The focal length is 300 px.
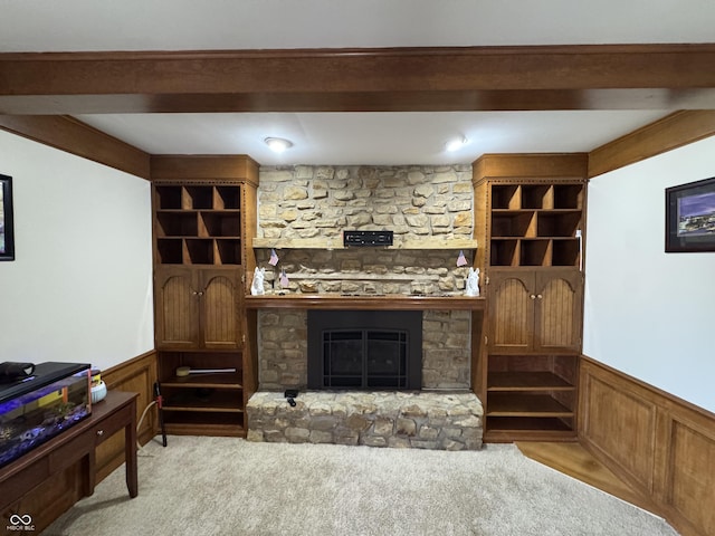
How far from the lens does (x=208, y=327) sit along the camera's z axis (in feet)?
9.47

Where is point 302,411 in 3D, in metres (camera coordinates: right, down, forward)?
(-0.51, 1.31, 2.78)

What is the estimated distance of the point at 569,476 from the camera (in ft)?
7.80

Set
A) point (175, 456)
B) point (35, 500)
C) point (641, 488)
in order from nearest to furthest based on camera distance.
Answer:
point (35, 500), point (641, 488), point (175, 456)

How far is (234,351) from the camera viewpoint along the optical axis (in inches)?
115

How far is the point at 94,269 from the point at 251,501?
6.65 feet

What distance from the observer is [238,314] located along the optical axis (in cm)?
287

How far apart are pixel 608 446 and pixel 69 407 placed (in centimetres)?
383

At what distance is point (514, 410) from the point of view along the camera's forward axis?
9.44 ft

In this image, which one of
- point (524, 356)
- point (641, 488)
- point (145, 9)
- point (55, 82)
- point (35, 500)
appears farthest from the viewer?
point (524, 356)

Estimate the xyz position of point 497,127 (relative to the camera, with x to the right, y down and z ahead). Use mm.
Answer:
(995, -995, 2160)

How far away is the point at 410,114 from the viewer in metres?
1.96

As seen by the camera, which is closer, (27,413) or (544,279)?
(27,413)

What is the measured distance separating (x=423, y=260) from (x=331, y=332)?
1.21 metres

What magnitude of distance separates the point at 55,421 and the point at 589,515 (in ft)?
10.9

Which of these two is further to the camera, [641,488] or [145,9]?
[641,488]

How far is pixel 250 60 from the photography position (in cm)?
131

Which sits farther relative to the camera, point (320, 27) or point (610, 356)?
point (610, 356)

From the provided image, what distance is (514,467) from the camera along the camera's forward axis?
2477 millimetres

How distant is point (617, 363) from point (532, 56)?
7.78 feet

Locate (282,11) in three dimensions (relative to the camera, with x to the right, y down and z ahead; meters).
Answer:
(-0.27, -0.93, 1.11)

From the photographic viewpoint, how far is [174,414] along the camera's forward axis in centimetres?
304

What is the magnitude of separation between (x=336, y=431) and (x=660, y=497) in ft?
7.63
